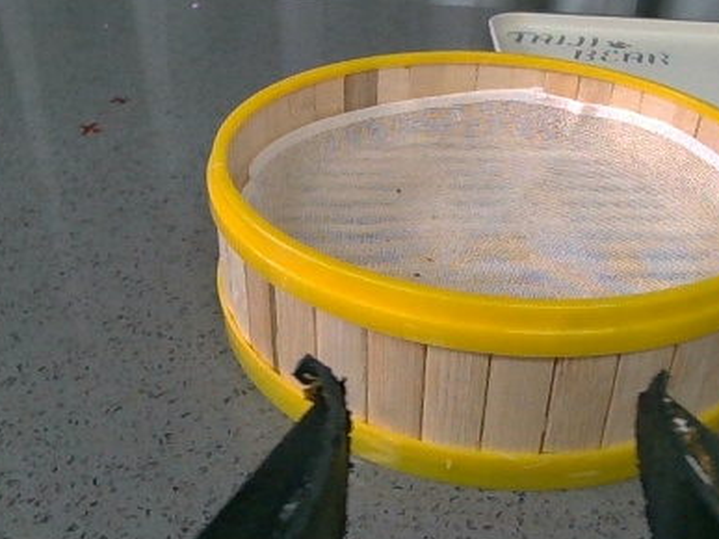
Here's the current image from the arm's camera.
end effector tip to the round wooden steamer basket located at (476,391) distance	103 millimetres
